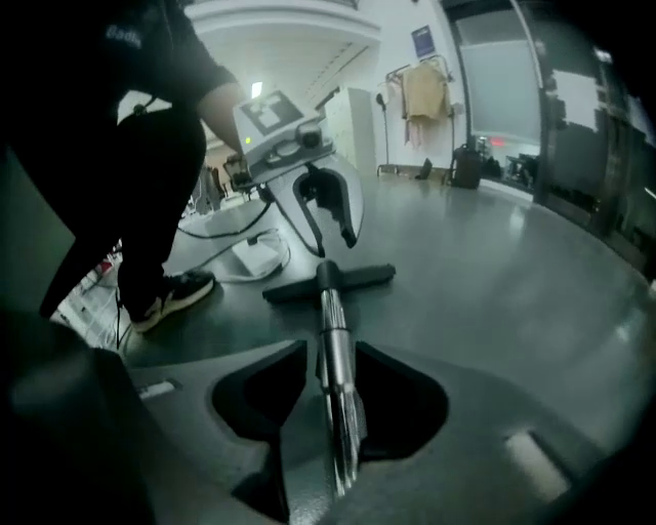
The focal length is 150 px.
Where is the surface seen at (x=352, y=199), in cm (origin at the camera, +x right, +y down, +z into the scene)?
(2.5, -7.0, 16.1)

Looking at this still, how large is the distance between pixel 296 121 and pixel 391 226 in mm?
503

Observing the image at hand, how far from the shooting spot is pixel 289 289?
29.5 centimetres

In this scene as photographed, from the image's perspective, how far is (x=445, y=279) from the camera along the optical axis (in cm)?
30.0

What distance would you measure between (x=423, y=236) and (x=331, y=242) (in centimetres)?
30.8

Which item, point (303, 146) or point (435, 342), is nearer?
point (303, 146)

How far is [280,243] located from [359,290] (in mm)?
350

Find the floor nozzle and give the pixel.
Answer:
(329,280)

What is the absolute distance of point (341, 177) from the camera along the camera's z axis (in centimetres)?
16.3

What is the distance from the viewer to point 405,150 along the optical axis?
184.1 centimetres

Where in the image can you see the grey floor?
[492,266]

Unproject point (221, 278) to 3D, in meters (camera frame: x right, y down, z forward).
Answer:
(-0.327, 0.045, 0.416)

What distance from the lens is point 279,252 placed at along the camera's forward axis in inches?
18.98

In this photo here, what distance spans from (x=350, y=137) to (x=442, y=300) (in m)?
3.02

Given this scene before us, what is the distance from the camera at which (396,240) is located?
45.8 centimetres

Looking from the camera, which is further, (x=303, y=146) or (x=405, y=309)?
(x=405, y=309)

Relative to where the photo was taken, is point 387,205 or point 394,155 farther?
point 394,155

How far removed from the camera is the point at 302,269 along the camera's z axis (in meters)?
0.40

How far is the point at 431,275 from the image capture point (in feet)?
1.04
